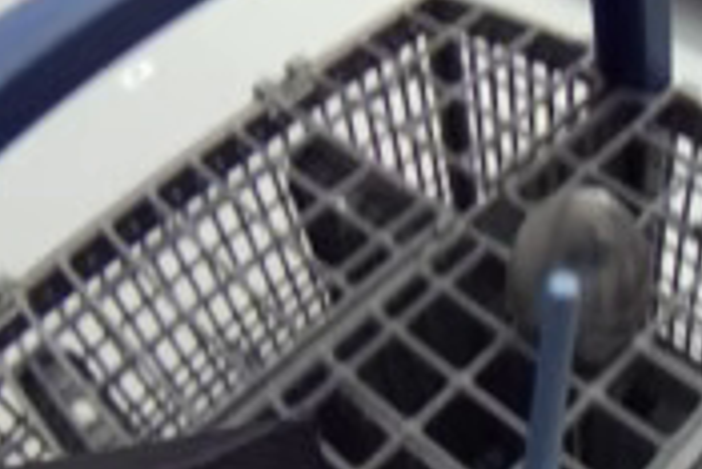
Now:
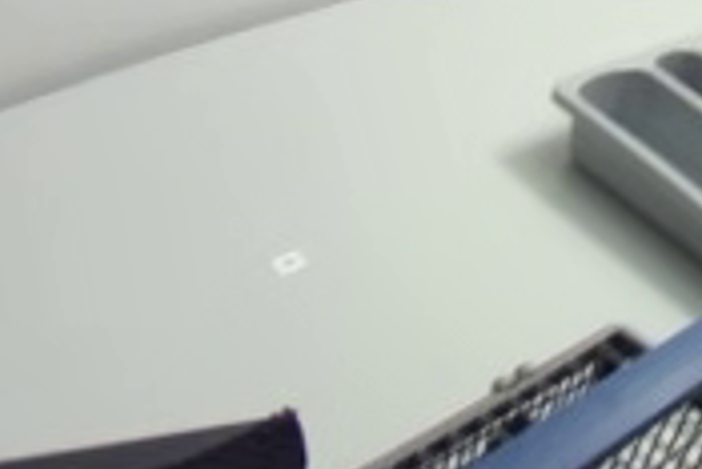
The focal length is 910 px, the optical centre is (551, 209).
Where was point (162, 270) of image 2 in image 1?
hidden
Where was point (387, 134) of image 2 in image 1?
out of view
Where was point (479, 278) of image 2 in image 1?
hidden
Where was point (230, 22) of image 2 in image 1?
out of view
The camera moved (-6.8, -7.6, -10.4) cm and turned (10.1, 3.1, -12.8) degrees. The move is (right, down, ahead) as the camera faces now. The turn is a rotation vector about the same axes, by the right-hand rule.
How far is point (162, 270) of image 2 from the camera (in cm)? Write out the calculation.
Same point in image 1: hidden, so can't triangulate
Estimated depth ≈ 51.2 cm
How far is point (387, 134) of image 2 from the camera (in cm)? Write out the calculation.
Same point in image 1: out of view, so can't triangulate
Estimated depth ≈ 65.0 cm
